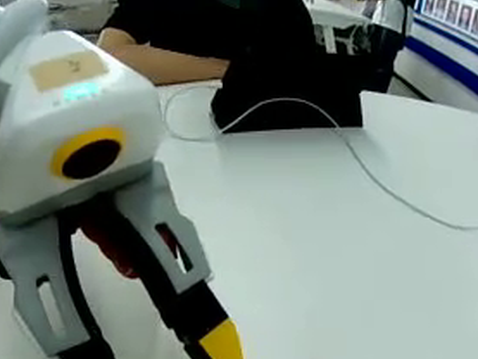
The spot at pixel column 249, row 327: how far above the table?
0 mm.

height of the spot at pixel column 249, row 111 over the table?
25 mm.

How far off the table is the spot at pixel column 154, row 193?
115 mm.

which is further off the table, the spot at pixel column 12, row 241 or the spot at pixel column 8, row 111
The spot at pixel column 8, row 111.

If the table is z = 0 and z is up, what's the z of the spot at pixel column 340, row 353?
0 mm.

